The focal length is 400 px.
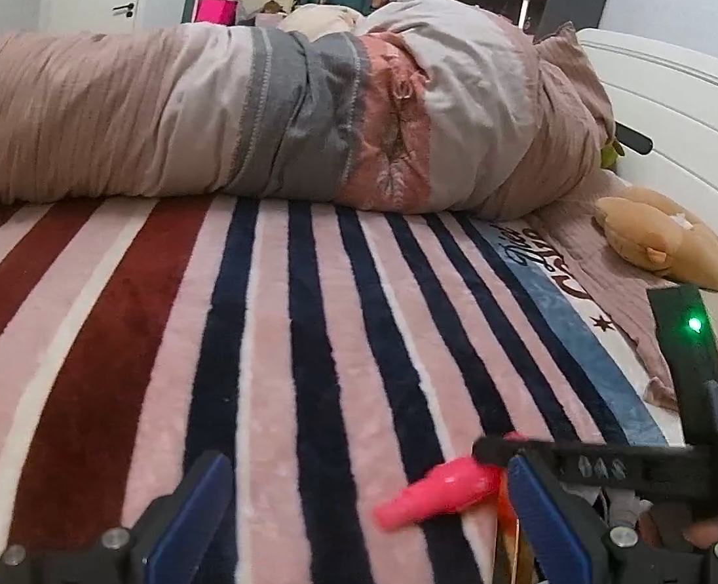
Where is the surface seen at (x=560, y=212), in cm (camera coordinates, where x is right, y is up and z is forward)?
(36.1, 15.4, 65.5)

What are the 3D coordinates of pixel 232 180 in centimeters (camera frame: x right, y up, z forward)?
(-15.9, 14.5, 48.2)

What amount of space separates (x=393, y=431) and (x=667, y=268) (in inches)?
19.30

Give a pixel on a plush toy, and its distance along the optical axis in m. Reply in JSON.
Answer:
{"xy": [660, 240], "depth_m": 0.445}

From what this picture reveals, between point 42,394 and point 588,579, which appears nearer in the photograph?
point 588,579

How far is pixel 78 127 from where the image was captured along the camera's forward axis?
34.9cm

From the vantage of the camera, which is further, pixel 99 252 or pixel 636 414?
pixel 99 252

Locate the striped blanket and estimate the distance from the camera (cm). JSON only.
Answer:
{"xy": [254, 400], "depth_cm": 25.4}

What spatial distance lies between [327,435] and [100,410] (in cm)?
15.1

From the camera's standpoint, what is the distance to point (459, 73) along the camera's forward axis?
1.511ft

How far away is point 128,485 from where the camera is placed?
0.581 feet

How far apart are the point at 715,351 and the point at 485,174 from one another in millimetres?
466

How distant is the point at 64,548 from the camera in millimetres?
132

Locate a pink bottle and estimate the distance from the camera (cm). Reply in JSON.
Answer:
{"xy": [437, 490], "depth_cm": 20.4}

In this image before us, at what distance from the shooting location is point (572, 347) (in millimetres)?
401

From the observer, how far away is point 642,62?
823 mm

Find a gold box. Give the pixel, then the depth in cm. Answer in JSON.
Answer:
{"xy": [513, 564], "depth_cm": 18.1}

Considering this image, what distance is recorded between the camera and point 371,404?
10.78 inches

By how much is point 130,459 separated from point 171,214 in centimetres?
33.5

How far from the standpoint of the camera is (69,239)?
0.36 metres

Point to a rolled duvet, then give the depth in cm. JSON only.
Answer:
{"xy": [241, 118], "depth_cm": 42.6}

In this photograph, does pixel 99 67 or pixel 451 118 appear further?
pixel 451 118
